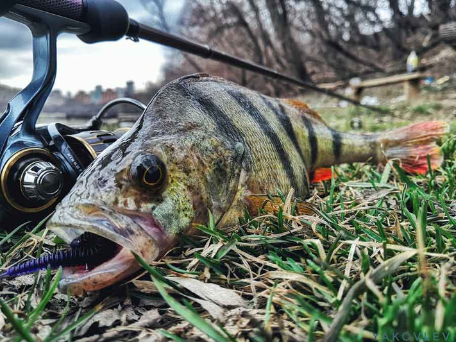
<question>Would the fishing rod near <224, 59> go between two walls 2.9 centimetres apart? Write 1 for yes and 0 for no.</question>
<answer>1</answer>
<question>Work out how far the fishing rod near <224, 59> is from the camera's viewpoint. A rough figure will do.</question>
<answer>33 inches</answer>
